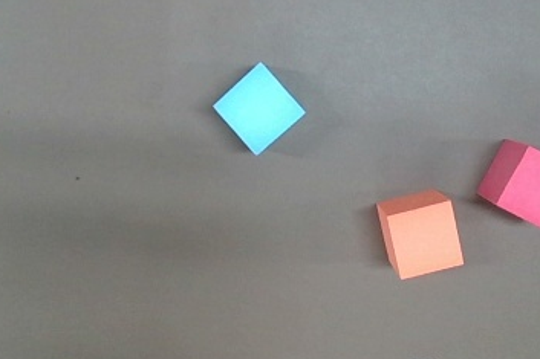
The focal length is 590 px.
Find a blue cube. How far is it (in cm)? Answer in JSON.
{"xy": [257, 109], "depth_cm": 52.8}
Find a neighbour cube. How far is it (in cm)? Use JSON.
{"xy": [419, 231], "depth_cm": 54.0}
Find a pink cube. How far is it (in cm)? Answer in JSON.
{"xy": [525, 182], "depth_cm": 53.8}
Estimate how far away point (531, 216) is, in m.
0.542
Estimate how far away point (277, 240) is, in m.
0.600
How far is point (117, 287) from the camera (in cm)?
60.5
